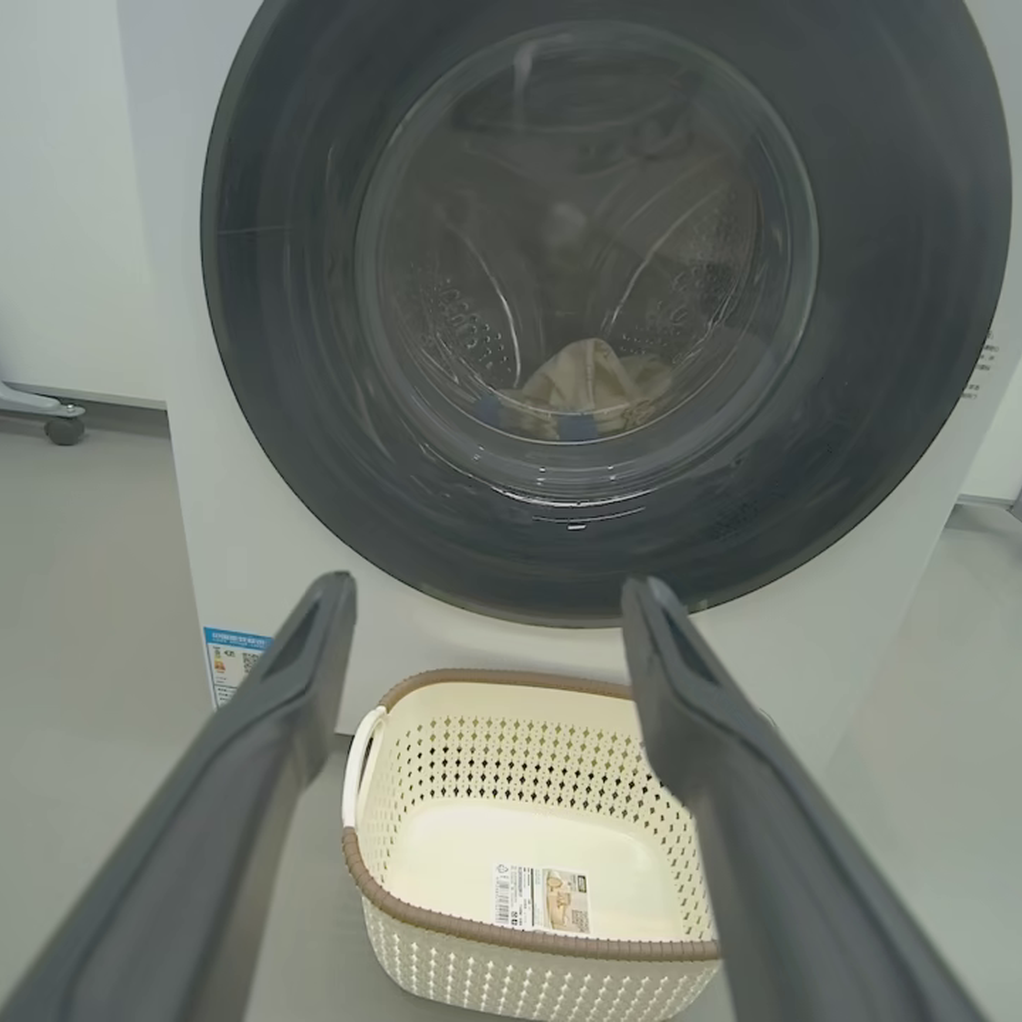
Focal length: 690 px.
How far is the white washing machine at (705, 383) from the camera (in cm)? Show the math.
Physical size ≈ 57.6 cm
Edges: (166, 383), (999, 383)
Size in the image = 999 − 166 = 833 px
Distance = focal length × physical size / size in the image = 690 × 57.6 / 833 = 47.7 cm
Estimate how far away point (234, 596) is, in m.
0.592
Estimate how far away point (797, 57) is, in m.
0.366
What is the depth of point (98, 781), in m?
0.624
